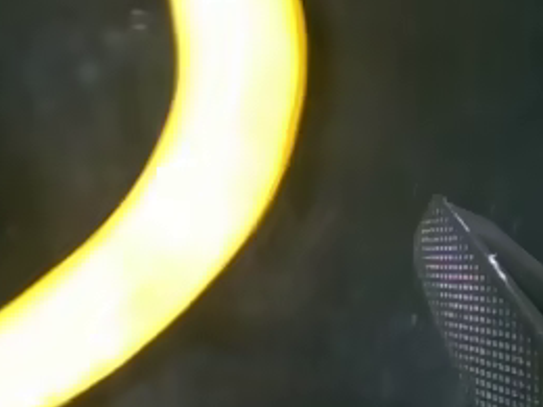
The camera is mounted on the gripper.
The distance between the camera and the banana at (184, 180) comes out to 17.8 centimetres.
The distance between the camera and the surface at (391, 247) comes out to 21.1 centimetres.
The distance between the camera and the surface at (408, 266) comes out to 21.2 centimetres.
The distance between the camera and the surface at (489, 180) comes out to 21.1 centimetres.
The distance between the camera and the surface at (161, 286) comes out to 18.0 centimetres.
The distance between the camera and the surface at (479, 343) comes out to 11.4 centimetres.
